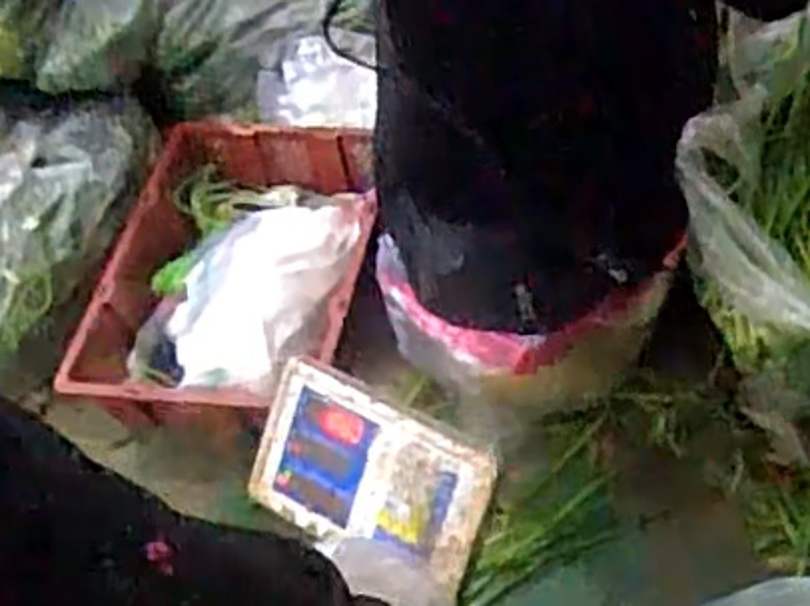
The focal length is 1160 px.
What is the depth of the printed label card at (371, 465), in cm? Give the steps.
Endpoints: (262, 435), (485, 519)
Real size: about 21.9 cm
Size in pixels = sqrt((485 - 262)^2 + (519 - 435)^2) = 238 px
Distance = focal length * real size / size in pixels = 1160 * 21.9 / 238 = 106.7 cm
